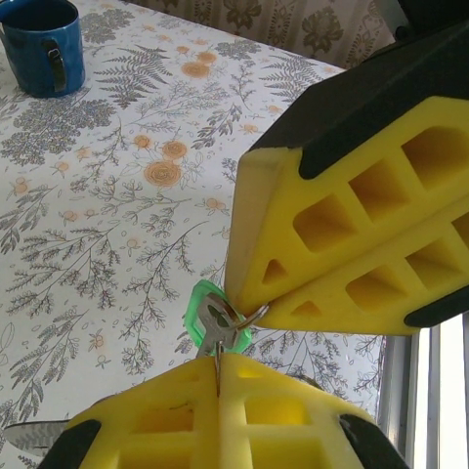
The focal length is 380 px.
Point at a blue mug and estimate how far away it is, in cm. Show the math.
Pixel: (38, 41)
Opposite edges: (5, 50), (81, 43)
Size in the image = √((81 - 5)² + (50 - 43)²) = 76 px
True size ≈ 8.2 cm
Distance from the camera = focal length · true size / size in the image = 380 · 8.2 / 76 = 41.0 cm
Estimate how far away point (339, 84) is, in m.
0.081
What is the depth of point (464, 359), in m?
0.323
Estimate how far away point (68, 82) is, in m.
0.457
